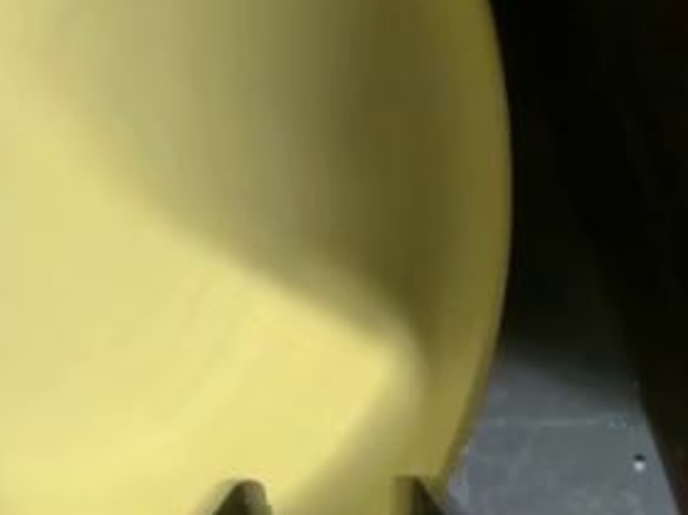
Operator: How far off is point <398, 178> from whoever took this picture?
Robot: Maybe 11.6 cm.
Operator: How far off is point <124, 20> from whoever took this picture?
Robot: Maybe 12.6 cm.
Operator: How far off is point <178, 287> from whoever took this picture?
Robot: Maybe 13.2 cm.
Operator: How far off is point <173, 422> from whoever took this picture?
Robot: Maybe 13.7 cm.
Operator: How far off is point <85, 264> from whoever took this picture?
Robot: Maybe 13.8 cm.
